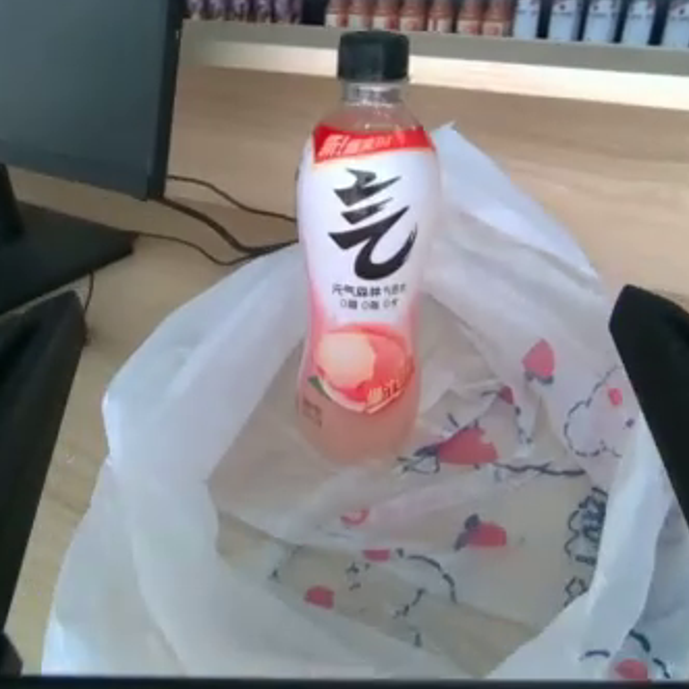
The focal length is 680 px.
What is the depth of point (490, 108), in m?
0.463
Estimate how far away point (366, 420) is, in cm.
32.5
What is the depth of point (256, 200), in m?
0.597
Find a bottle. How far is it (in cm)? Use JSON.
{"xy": [370, 173], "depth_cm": 26.8}
